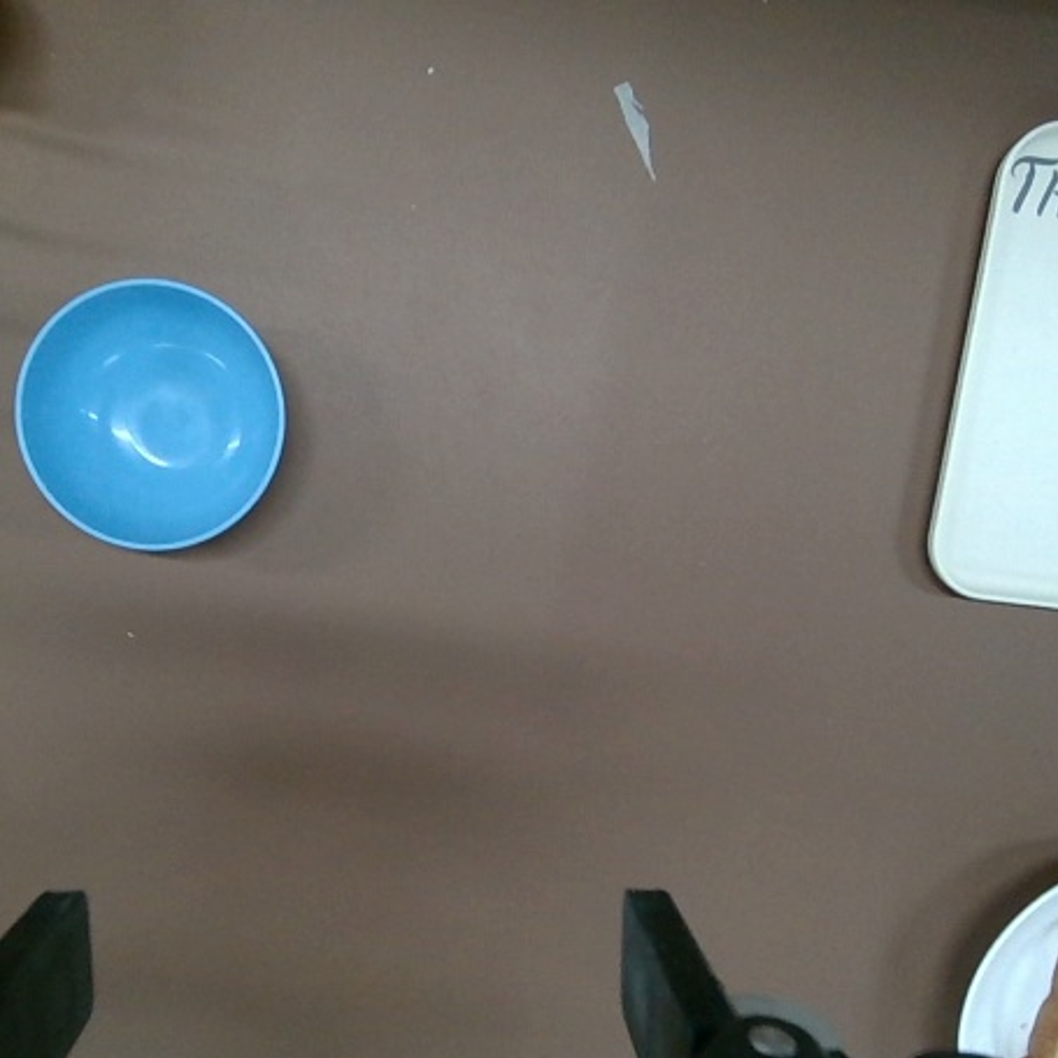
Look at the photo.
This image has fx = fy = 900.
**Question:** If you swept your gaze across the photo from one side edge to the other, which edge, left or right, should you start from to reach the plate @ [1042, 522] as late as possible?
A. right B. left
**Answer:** B

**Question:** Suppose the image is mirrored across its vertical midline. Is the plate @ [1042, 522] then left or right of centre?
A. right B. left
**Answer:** B

